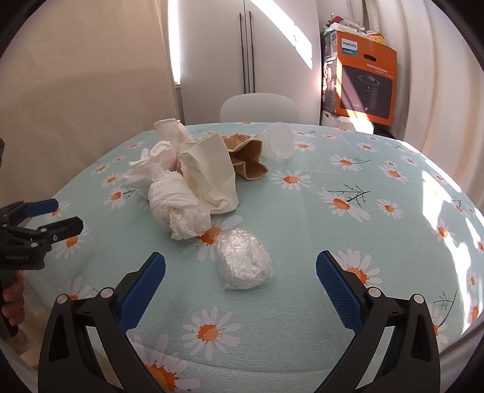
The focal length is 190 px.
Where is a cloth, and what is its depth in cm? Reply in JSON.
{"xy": [174, 205], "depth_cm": 14.6}
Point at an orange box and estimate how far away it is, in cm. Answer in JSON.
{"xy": [360, 67], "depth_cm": 65.2}
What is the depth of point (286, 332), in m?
0.09
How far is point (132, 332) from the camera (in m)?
0.09
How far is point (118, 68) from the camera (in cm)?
39.0
